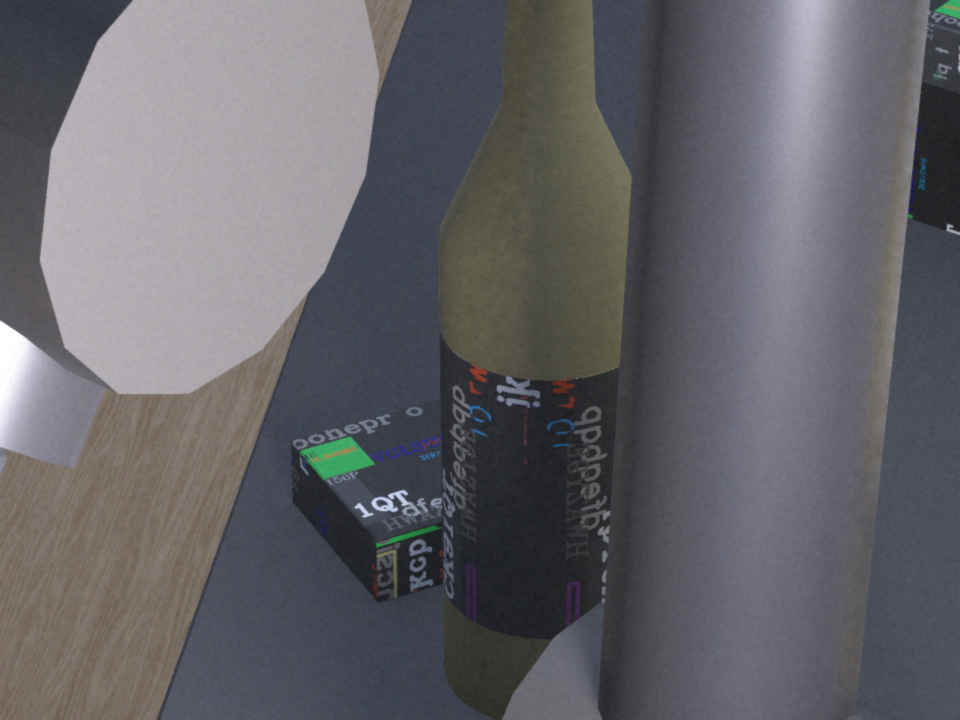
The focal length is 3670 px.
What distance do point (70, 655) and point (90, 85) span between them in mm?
2095

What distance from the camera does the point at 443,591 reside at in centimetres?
135.3

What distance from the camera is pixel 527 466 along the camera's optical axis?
1.281 metres

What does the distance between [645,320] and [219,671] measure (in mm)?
419

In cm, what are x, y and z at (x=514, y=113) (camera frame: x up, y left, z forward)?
(8.3, -1.2, 123.7)

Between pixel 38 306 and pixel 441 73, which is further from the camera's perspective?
pixel 441 73

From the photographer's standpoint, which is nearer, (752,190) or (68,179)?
(68,179)

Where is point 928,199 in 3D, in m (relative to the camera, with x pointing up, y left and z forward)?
(0.072, -0.201, 1.644)

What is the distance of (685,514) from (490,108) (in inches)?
29.79

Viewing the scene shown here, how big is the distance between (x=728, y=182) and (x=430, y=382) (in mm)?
590

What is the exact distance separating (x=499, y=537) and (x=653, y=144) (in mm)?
350

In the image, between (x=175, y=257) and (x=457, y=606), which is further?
(x=457, y=606)

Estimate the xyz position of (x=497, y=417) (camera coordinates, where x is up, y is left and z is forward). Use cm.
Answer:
(-2.0, -0.6, 127.4)

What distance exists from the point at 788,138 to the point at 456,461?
0.372 m

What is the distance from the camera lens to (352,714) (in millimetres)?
1348

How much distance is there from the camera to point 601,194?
1.244 m

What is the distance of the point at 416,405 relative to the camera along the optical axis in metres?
1.469

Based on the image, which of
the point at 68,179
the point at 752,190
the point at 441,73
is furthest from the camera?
the point at 441,73

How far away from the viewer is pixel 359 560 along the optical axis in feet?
4.634

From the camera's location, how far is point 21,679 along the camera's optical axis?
2.731 meters

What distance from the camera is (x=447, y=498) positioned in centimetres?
131.7

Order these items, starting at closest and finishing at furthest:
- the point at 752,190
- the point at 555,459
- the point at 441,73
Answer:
the point at 752,190
the point at 555,459
the point at 441,73

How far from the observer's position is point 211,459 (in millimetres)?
2982
